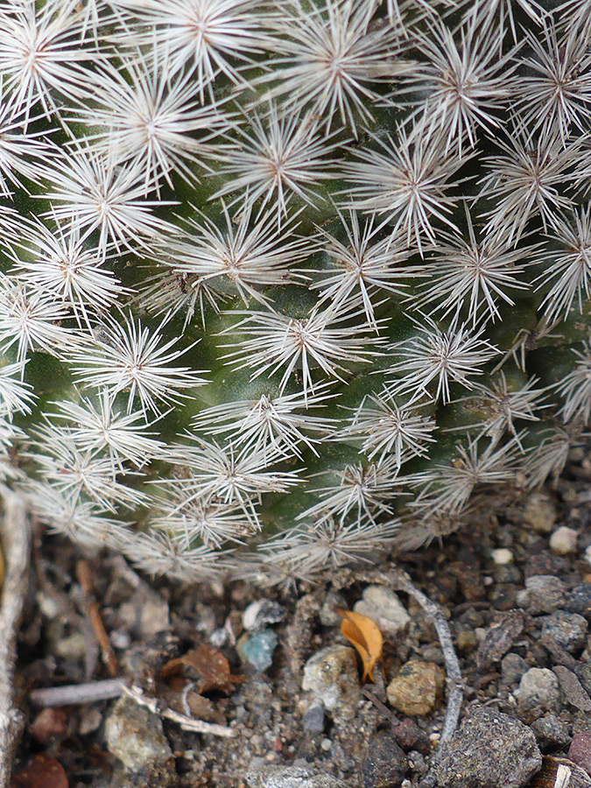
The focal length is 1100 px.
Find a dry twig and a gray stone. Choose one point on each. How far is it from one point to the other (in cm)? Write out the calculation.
Dry twig: at (78, 693), depth ~ 11.8 cm
Gray stone: at (334, 680), depth ~ 11.0 cm
Offset in the image plane ~ 2.7 cm
Depth offset = 11.8 - 11.0 = 0.8 cm
Total distance = sqrt(offset in the image plane**2 + depth offset**2) = sqrt(2.7**2 + 0.8**2) = 2.8 cm
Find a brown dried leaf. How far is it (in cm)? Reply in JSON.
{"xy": [202, 669], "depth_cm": 11.5}
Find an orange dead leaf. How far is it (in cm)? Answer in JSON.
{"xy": [362, 639], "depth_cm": 11.3}
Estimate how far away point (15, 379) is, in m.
0.104
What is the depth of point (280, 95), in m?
0.089
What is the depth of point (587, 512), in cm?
12.0
